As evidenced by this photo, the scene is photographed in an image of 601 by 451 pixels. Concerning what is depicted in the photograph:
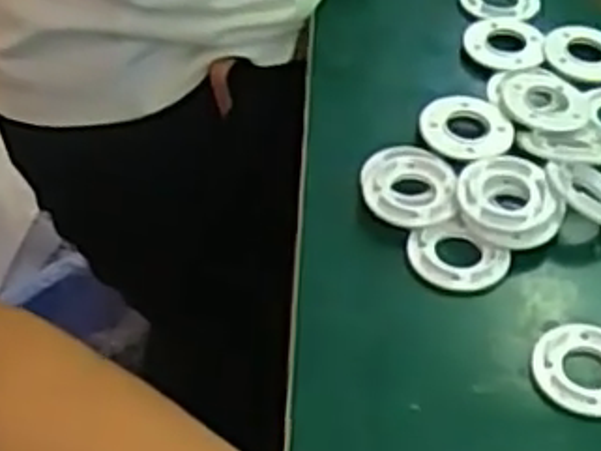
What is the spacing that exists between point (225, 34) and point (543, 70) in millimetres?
170

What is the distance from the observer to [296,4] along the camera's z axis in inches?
23.63

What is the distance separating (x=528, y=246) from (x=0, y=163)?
0.974 metres

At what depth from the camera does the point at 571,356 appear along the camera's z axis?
0.455m

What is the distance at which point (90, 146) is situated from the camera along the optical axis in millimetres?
667

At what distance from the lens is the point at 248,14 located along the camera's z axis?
0.590 m

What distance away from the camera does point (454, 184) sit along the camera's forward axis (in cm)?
50.2

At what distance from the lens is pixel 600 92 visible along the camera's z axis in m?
0.571

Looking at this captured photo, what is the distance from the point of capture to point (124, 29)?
0.595 m

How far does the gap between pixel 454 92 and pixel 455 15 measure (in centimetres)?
6.6

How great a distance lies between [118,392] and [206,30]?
27.4cm

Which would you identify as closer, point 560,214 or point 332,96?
point 560,214

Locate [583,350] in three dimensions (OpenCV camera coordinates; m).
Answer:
(0.118, 0.052, 0.456)

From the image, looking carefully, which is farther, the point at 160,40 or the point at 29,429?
the point at 160,40

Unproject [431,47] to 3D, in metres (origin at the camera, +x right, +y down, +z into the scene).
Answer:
(0.071, -0.096, 0.597)

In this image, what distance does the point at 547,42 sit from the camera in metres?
0.592

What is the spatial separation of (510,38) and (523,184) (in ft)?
0.414

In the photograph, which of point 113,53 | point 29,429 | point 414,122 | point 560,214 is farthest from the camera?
point 113,53

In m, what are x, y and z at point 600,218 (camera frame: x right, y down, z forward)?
(0.132, -0.003, 0.485)

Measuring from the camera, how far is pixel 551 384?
0.442 metres

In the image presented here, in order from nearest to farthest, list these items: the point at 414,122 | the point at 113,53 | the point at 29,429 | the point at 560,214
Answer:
1. the point at 29,429
2. the point at 560,214
3. the point at 414,122
4. the point at 113,53

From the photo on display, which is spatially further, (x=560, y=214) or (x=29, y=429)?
(x=560, y=214)
